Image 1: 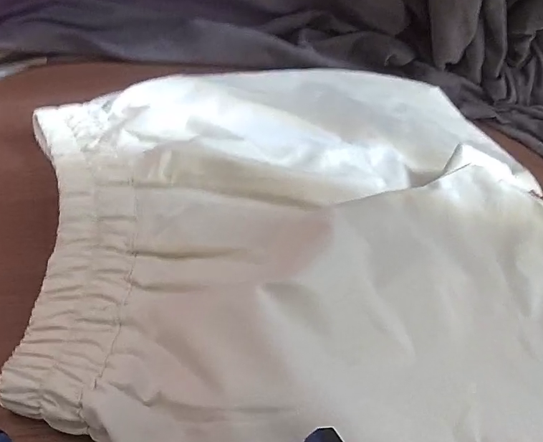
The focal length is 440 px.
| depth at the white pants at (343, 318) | 6.3 inches. |
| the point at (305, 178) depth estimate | 10.4 inches. |
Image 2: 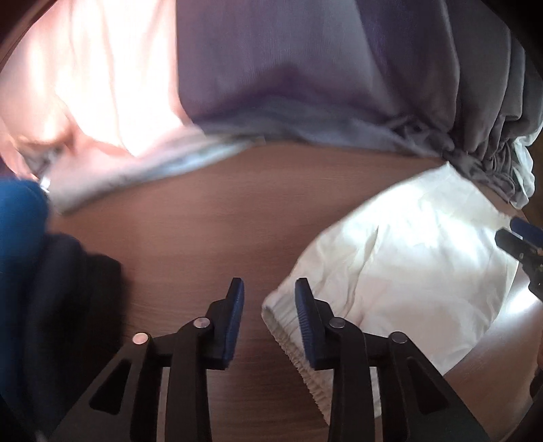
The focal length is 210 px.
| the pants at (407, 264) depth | 6.5 inches. |
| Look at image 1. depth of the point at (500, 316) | 8.7 inches. |
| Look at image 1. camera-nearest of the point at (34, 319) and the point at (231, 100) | The point at (34, 319). |
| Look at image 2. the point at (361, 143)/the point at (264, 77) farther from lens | The point at (361, 143). |
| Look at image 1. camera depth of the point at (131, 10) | 15.8 inches. |
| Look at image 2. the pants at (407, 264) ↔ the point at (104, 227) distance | 14.5 inches. |
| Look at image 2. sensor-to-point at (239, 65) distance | 7.8 inches. |
